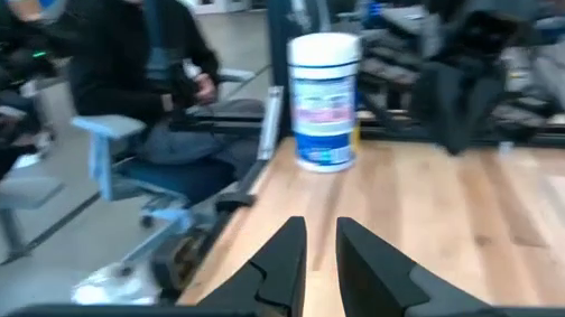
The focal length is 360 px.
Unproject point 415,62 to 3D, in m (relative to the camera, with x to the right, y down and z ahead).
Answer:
(0.125, -0.090, 0.342)

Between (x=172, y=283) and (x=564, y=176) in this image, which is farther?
(x=564, y=176)

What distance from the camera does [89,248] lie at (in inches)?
70.49

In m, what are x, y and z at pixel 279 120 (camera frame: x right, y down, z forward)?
(-0.005, -0.075, 0.722)

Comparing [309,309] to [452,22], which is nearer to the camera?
[452,22]

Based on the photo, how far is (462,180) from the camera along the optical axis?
1.867 ft

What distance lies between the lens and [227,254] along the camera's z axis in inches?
17.84

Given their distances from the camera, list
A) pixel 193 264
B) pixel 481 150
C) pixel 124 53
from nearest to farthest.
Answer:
pixel 193 264, pixel 481 150, pixel 124 53

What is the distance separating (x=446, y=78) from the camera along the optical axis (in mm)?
313

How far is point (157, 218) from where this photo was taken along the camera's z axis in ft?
6.476

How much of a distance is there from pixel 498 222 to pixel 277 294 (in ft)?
1.643

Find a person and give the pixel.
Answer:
(140,67)

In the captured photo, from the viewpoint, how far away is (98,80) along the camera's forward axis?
3.758 ft

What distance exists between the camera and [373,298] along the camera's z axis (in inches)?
2.78

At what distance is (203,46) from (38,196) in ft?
2.881

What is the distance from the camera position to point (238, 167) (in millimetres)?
1369

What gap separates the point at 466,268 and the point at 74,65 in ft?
3.913

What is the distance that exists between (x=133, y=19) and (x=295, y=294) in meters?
1.259
